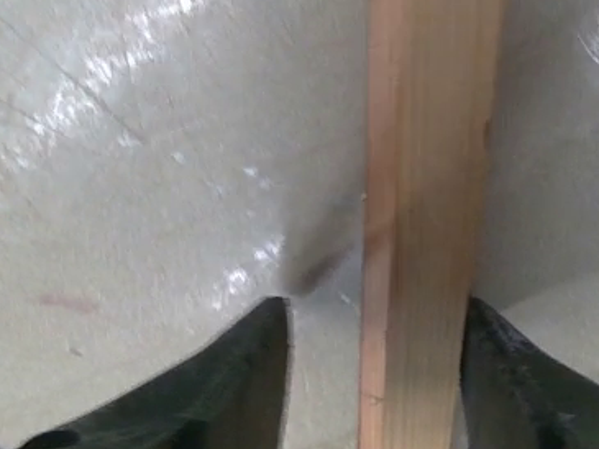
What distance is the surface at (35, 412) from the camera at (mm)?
198 millimeters
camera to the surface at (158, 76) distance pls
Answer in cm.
13.5 centimeters
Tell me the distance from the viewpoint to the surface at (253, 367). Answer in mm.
105 millimeters
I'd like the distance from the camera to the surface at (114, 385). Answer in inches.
7.3 inches
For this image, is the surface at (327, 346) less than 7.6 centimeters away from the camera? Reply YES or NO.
NO
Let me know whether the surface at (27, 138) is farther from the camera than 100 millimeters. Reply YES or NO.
YES
